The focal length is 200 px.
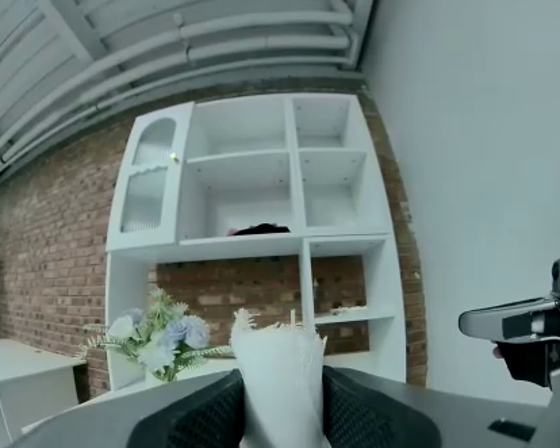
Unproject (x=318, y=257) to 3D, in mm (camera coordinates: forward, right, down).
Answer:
(877, 170, 145)

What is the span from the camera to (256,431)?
2.90 inches

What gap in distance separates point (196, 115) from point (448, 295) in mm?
1296

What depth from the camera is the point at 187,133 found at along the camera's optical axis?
75.4cm

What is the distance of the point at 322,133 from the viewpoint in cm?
102.1

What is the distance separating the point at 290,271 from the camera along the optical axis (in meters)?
0.861

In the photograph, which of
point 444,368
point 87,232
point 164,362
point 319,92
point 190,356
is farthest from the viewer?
point 319,92

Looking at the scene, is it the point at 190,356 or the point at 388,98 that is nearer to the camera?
the point at 190,356

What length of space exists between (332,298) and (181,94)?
1.658 metres

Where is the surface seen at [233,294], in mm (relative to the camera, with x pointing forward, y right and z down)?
(830, -203, 300)

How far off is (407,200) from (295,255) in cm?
65.1

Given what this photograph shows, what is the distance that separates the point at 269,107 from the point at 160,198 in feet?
1.956

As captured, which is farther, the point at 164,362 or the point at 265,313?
the point at 265,313

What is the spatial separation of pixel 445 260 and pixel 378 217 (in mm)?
381

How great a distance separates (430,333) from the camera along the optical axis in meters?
0.718

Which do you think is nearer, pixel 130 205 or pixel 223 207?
pixel 130 205

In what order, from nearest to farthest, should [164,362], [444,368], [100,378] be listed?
[164,362] < [444,368] < [100,378]

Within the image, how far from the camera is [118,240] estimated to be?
23.80 inches

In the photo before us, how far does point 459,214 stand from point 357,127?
0.515m

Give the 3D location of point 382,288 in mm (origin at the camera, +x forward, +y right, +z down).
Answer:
(627, 349, 209)

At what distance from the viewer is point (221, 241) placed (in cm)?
60.8

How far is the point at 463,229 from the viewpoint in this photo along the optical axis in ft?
2.044

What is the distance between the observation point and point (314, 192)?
0.920 meters
